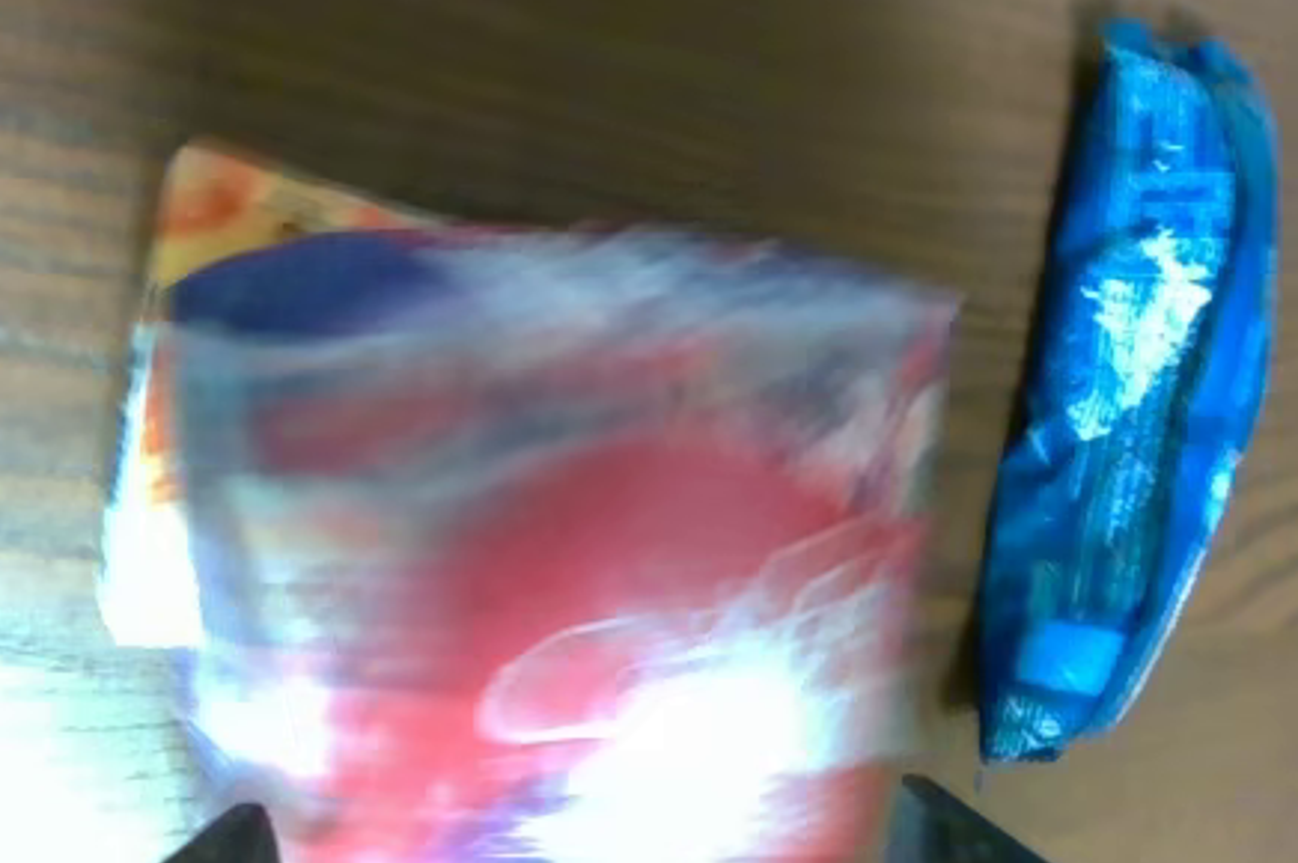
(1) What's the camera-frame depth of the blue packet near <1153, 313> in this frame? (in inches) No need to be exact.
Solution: Looking through the camera, the blue packet near <1153, 313> is about 9 in away.
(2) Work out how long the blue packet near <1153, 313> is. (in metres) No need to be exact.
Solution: The maximum extent of the blue packet near <1153, 313> is roughly 0.18 m.
